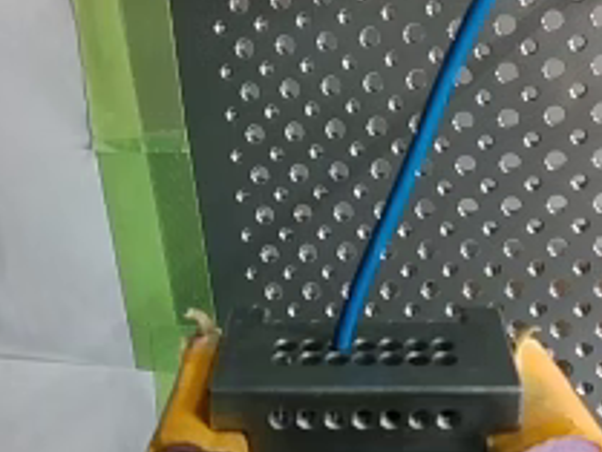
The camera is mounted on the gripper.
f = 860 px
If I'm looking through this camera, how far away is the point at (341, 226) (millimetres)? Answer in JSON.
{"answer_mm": 418}

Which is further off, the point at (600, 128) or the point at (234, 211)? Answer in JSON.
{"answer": "point at (234, 211)"}

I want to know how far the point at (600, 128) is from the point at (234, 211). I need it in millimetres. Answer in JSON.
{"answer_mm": 177}

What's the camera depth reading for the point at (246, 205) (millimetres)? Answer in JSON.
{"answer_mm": 429}

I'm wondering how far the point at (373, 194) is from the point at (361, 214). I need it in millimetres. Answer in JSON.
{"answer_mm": 12}

